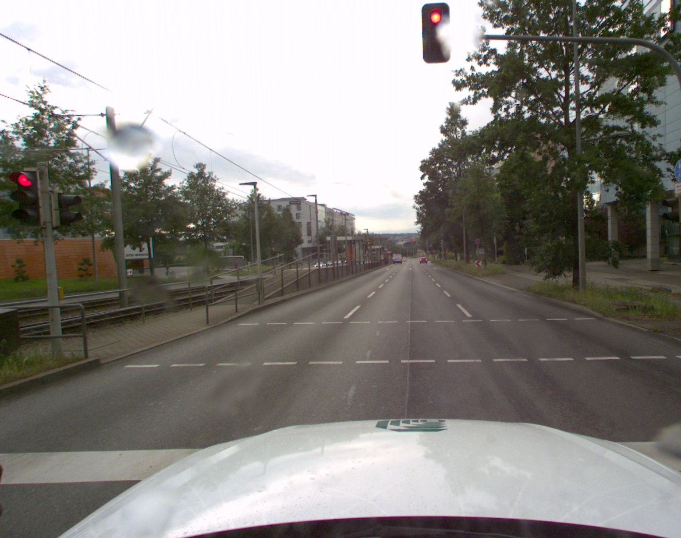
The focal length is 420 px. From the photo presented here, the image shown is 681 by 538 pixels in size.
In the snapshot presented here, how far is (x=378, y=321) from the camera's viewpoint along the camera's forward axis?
10.5 meters

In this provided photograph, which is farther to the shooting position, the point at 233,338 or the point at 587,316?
the point at 587,316

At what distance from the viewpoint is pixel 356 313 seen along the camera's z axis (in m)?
12.4

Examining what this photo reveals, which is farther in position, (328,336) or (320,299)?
(320,299)

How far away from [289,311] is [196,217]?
48.5 meters

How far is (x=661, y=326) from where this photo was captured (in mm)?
8041

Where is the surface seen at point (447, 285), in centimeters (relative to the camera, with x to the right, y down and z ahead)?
(600, 94, 2288)

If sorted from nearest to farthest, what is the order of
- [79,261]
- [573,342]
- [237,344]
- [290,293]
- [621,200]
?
[573,342], [237,344], [621,200], [290,293], [79,261]

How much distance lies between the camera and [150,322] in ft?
39.0

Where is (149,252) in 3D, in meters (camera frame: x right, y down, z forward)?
(-22.62, -2.05, 55.71)

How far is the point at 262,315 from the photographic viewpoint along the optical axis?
504 inches

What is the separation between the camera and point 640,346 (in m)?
6.39

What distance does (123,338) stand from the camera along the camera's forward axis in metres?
9.68

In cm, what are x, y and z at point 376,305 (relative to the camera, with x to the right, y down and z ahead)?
(126, 119, 1398)

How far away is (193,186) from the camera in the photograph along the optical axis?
179 ft

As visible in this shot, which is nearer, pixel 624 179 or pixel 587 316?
pixel 587 316

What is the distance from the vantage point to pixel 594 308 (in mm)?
10548

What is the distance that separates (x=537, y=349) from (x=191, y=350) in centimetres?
605

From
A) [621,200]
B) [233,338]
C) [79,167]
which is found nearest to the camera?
[233,338]

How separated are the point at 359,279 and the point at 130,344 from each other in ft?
80.3

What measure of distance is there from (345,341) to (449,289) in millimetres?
13270

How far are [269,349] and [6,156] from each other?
3474 centimetres

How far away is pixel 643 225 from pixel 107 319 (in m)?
16.5
